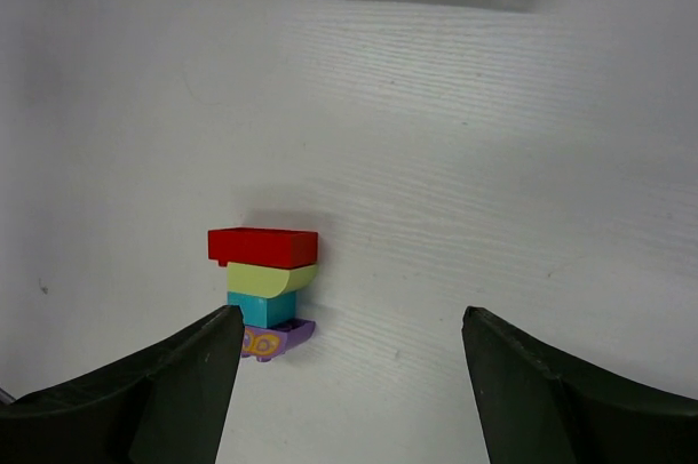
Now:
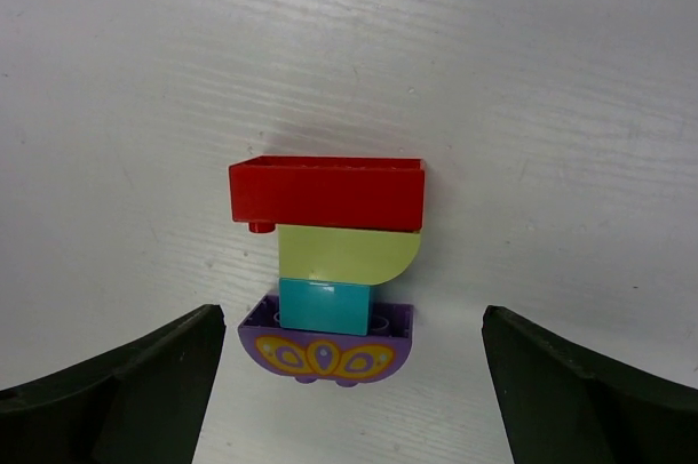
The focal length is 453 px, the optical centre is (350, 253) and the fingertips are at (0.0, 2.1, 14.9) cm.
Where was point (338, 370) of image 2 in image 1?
[253, 349]
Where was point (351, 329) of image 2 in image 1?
[259, 324]
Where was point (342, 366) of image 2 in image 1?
[255, 346]
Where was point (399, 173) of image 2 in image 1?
[282, 236]
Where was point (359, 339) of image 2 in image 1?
[263, 330]
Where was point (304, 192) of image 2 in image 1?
[239, 245]
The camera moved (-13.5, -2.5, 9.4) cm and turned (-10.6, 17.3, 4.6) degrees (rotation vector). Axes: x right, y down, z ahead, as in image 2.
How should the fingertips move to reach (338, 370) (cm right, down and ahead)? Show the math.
Match in image 1: (253, 349)
Lens distortion: small
Corrected for the turn = (253, 349) rotated by (10.6, -17.3, -4.6) degrees = (105, 283)
Shift in x = 105 - 338 = -233 px
Pixels from centre = 105 - 350 = -245 px
Depth = (focal length · move right - pixels from centre · move ahead) / shift = (453 · (-13.5) - (-245) · 9.4) / (-233) = (-6115.5 - (-2303)) / (-233) = -3812.5 / (-233) = 16.4 cm
Right of the camera = (x - centre x) · depth / focal length = (338 - 350) · 16.4 / 453 = -0.4 cm
Down from the camera = (y - centre y) · depth / focal length = (370 - 253) · 16.4 / 453 = 4.2 cm
From the fingertips = (right, down, depth) - fingertips = (-0.4, 4.2, 16.4) - (0.0, 2.1, 14.9) = (-0.4, 2.1, 1.5) cm
Between the fingers? no
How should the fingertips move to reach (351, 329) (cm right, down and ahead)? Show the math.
Match in image 1: (259, 324)
Lens distortion: small
Corrected for the turn = (259, 324) rotated by (10.6, -17.3, -4.6) degrees = (108, 256)
Shift in x = 108 - 351 = -243 px
Pixels from centre = 108 - 350 = -242 px
Depth = (focal length · move right - pixels from centre · move ahead) / shift = (453 · (-13.5) - (-242) · 9.4) / (-243) = (-6115.5 - (-2274.8)) / (-243) = -3840.7 / (-243) = 15.8 cm
Right of the camera = (x - centre x) · depth / focal length = (351 - 350) · 15.8 / 453 = 0.0 cm
Down from the camera = (y - centre y) · depth / focal length = (329 - 253) · 15.8 / 453 = 2.7 cm
From the fingertips = (right, down, depth) - fingertips = (0.0, 2.7, 15.8) - (0.0, 2.1, 14.9) = (0.0, 0.6, 0.9) cm
Between the fingers? maybe
